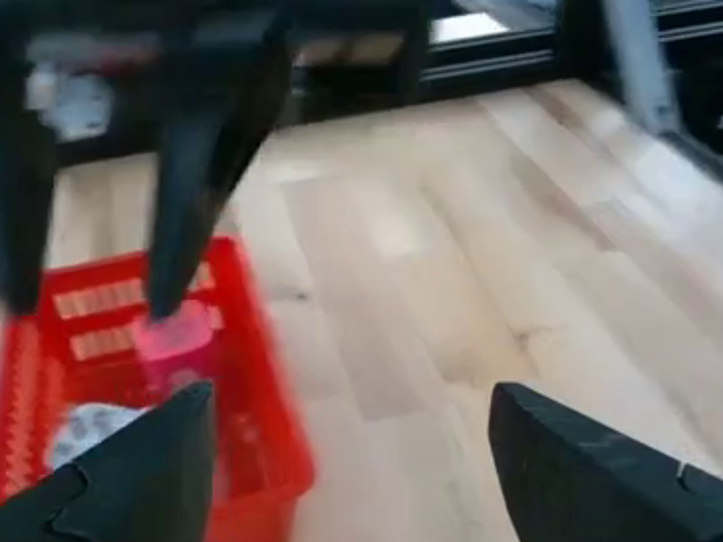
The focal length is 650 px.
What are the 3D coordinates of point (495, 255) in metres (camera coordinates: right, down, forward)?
(0.077, -0.009, 0.386)

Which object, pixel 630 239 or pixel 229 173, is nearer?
pixel 229 173

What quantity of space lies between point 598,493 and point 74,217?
1.381 ft

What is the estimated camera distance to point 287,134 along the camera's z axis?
50.5 cm

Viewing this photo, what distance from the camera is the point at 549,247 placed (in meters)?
0.391

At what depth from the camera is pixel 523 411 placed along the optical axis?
3.72 inches

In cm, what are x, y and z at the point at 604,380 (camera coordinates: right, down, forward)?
(11.3, 5.2, 31.2)

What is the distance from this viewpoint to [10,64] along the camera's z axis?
0.177 metres

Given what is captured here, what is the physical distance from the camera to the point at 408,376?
314 mm

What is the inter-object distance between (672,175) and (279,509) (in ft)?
1.187

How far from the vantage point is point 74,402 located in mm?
295

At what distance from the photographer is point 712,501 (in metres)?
0.069

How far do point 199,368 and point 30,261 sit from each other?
0.376 feet

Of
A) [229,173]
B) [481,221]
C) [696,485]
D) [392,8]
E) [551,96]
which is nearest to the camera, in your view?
[696,485]

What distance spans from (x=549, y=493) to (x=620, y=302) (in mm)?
287

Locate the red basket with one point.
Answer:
[275, 439]

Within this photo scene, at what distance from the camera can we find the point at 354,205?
1.404 feet

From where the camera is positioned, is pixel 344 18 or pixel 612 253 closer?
pixel 344 18
